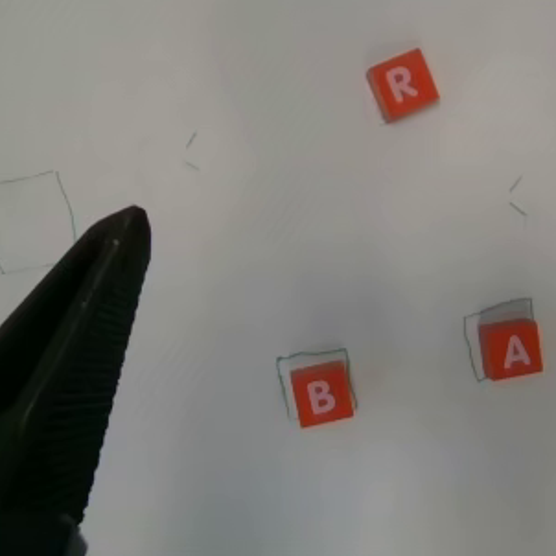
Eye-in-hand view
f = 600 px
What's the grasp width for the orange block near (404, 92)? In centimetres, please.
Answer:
3.1 cm.
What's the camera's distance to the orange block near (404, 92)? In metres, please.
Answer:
0.318 m.
